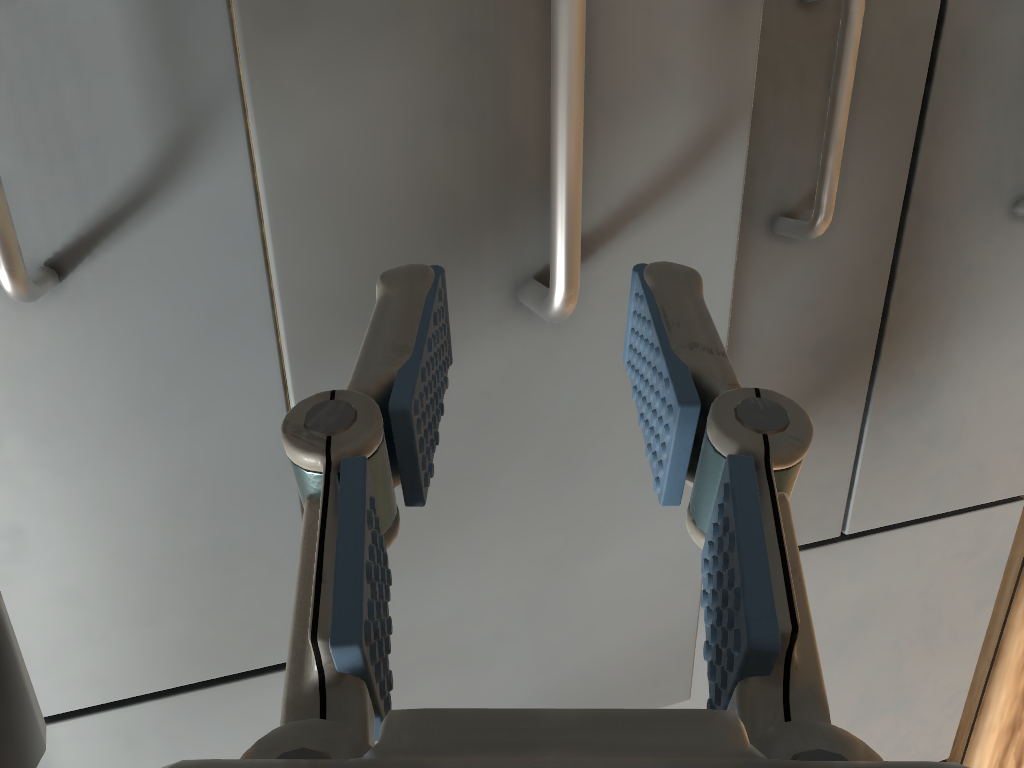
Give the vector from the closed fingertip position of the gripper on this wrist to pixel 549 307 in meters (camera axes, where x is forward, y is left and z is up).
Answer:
(0.095, -0.007, 0.020)

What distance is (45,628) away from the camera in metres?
0.355

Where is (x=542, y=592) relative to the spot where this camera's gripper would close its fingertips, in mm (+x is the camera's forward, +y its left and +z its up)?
(181, -9, -102)

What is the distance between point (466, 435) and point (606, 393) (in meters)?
0.062

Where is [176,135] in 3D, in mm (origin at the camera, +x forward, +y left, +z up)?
(297, 144, 107)

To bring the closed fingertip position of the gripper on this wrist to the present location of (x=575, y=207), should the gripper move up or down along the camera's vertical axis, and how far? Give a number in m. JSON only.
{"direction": "up", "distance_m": 0.049}

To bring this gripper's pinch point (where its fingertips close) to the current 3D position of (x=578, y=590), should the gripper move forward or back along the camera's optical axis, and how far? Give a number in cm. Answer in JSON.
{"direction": "forward", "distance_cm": 18.8}

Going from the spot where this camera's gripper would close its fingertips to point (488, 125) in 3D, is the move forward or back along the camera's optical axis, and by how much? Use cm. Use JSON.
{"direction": "forward", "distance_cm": 10.2}

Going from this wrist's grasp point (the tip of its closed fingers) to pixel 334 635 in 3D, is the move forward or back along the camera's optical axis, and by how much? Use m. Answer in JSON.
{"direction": "back", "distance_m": 0.060}

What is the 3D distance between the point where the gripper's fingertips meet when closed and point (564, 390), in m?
0.149

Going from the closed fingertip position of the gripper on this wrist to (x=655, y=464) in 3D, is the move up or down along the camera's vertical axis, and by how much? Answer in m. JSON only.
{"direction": "down", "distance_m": 0.020}

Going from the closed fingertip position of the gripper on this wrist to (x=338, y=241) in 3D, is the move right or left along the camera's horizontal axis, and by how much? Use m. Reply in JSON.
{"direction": "left", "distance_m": 0.065}

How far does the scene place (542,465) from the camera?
293 mm

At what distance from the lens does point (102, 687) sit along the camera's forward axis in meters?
0.376

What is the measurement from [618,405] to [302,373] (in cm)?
13.0

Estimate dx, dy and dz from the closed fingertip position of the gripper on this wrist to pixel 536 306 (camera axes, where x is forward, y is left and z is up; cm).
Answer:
(10.7, -0.3, 2.1)

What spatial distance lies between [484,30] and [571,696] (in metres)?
0.301

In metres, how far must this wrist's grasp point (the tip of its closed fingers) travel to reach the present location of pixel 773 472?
0.054

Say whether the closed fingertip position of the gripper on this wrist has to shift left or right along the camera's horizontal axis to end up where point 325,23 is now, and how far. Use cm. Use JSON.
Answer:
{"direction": "left", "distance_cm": 6.3}

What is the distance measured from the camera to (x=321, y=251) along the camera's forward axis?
23.6cm
